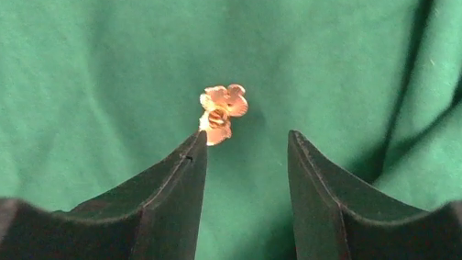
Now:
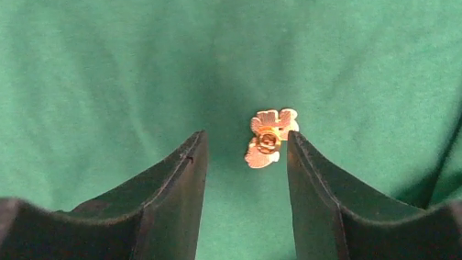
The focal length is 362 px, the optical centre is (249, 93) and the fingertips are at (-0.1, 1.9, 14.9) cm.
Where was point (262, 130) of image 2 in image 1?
[212, 106]
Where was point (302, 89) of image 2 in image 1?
[246, 65]
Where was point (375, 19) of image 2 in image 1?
out of view
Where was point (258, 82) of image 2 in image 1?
[204, 59]
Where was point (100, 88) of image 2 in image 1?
[57, 69]
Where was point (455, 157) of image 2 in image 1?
[399, 127]
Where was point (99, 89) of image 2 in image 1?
[57, 70]
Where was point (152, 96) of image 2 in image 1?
[106, 76]
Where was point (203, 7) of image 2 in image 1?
out of view
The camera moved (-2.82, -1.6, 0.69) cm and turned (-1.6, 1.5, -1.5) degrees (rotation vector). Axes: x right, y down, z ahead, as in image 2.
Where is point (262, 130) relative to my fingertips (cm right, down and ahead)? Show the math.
Match in image 1: (212, 106)
Lens distortion: small
Corrected for the turn = (212, 106) rotated by (1.6, -1.5, 1.5) degrees = (202, 95)
Shift in x = 202 - 262 = -60 px
Pixels from centre = 202 - 249 = -47 px
Depth = (focal length * move right - pixels from centre * move ahead) / shift = (362 * (-2.82) - (-47) * 0.69) / (-60) = (-1020.84 - (-32.43)) / (-60) = -988.41 / (-60) = 16.5 cm
Right of the camera = (x - centre x) * depth / focal length = (262 - 249) * 16.5 / 362 = 0.6 cm
Down from the camera = (y - centre y) * depth / focal length = (130 - 93) * 16.5 / 362 = 1.7 cm
Offset = (right, down, depth) - fingertips = (0.6, 1.7, 16.5) - (-0.1, 1.9, 14.9) = (0.7, -0.2, 1.6) cm
Would the fingertips close on that exact spot? maybe
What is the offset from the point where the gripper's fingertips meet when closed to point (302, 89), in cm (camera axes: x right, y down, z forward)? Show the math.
Match in image 1: (246, 65)
Lens distortion: small
Corrected for the turn = (246, 65) rotated by (1.6, -1.5, 1.5) degrees = (237, 55)
Shift in x = 237 - 302 = -65 px
Pixels from centre = 237 - 249 = -12 px
Depth = (focal length * move right - pixels from centre * move ahead) / shift = (362 * (-2.82) - (-12) * 0.69) / (-65) = (-1020.84 - (-8.28)) / (-65) = -1012.56 / (-65) = 15.6 cm
Right of the camera = (x - centre x) * depth / focal length = (302 - 249) * 15.6 / 362 = 2.3 cm
Down from the camera = (y - centre y) * depth / focal length = (89 - 93) * 15.6 / 362 = -0.2 cm
Offset = (right, down, depth) - fingertips = (2.3, -0.2, 15.6) - (-0.1, 1.9, 14.9) = (2.4, -2.1, 0.7) cm
Would the fingertips close on that exact spot? no
